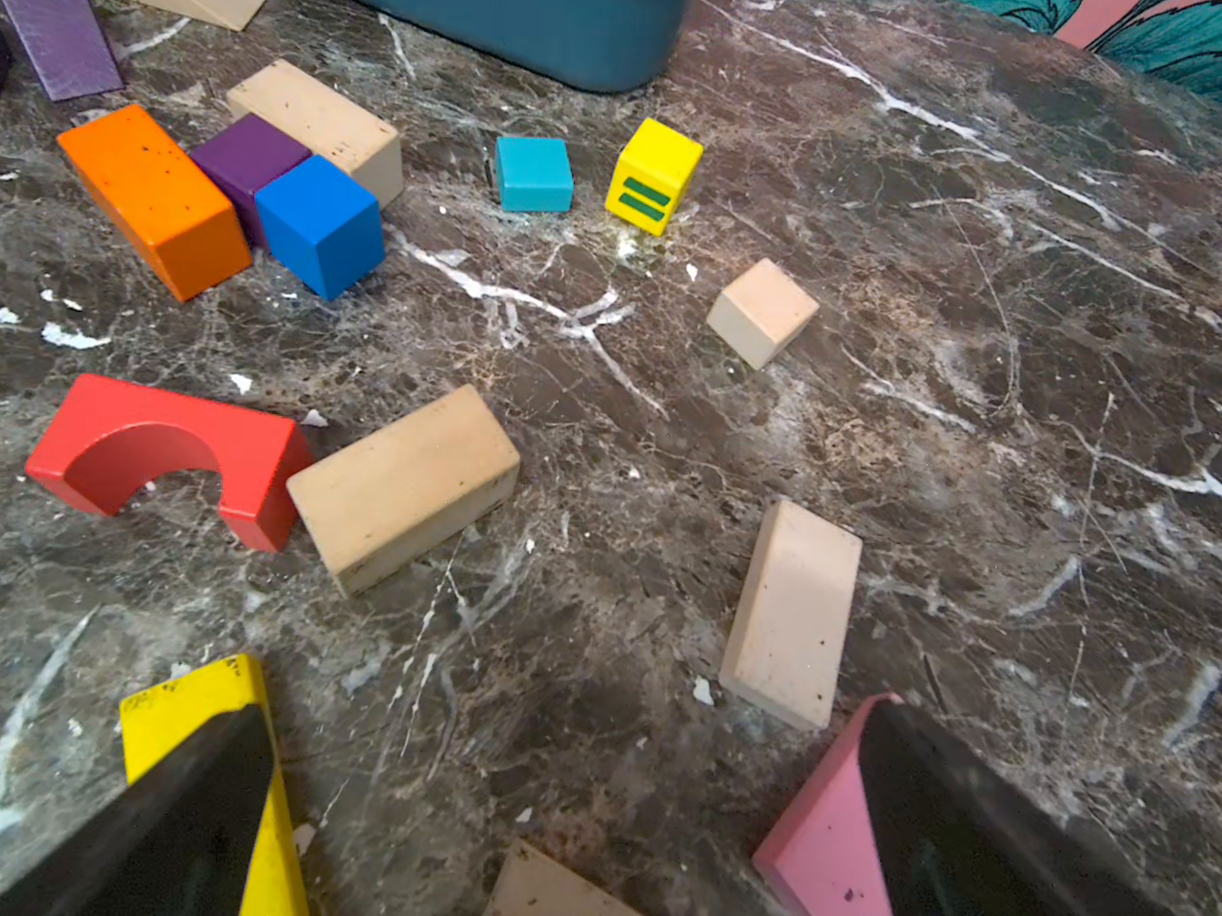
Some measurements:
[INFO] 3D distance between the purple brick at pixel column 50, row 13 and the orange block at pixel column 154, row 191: 4 inches
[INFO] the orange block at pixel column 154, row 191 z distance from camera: 8 inches
